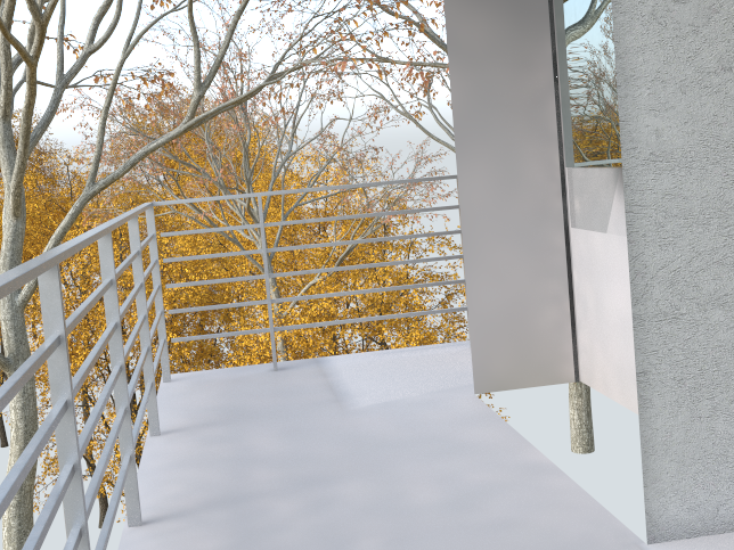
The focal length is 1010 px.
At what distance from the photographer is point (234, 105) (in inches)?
651

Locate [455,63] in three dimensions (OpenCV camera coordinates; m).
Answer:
(0.38, -0.91, 4.33)

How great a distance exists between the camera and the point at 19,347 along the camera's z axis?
51.0 ft

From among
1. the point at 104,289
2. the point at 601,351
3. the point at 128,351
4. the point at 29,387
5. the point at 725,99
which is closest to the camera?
the point at 725,99

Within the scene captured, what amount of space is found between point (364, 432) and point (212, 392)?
120 cm

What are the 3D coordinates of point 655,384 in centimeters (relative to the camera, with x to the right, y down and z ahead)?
(76, 29, 268)

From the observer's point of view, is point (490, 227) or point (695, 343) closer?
point (695, 343)

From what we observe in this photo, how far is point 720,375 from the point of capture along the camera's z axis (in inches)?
106

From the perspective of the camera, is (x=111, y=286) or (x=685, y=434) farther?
(x=111, y=286)

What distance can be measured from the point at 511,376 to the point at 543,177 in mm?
895

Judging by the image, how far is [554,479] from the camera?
3.29m

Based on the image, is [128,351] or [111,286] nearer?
[111,286]

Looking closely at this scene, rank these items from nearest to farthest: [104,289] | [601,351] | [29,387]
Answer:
[104,289], [601,351], [29,387]

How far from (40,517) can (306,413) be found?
265cm

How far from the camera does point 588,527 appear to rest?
2.87 meters

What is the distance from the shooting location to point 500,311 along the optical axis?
14.7 feet

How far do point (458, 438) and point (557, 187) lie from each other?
50.4 inches

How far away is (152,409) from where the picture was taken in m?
4.24

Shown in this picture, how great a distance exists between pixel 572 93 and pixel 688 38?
1.06m

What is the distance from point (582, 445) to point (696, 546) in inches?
723

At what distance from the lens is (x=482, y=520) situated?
2.99 m

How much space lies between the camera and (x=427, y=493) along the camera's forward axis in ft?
10.7

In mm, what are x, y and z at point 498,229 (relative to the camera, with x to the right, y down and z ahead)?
(578, -201, 4435)
